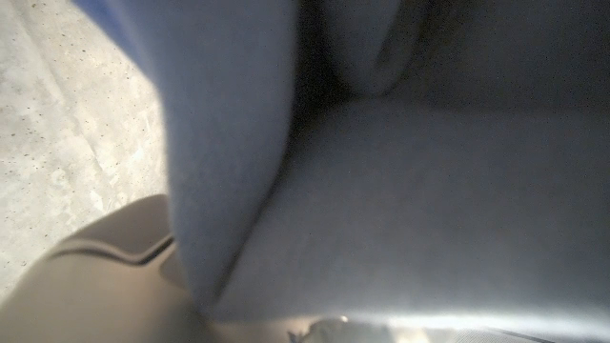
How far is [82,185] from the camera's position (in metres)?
0.538

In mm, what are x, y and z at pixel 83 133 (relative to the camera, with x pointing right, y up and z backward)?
(-523, 95, -509)

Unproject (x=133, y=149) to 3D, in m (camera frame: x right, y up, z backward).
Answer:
(-0.547, 0.084, -0.693)

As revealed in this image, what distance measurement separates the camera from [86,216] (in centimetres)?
57.1

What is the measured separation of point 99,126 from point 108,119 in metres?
0.029

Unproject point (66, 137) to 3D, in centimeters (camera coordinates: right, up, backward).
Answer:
(-51.9, 8.0, -46.8)

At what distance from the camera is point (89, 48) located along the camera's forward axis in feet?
1.561

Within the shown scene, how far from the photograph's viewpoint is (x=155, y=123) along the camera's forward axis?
77.2 cm

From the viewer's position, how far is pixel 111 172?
623 mm

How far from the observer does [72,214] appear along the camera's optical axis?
1.740ft

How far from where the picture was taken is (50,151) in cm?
43.9

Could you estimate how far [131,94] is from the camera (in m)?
0.629

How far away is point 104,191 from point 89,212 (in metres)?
0.062

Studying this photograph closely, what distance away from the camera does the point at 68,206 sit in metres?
0.513
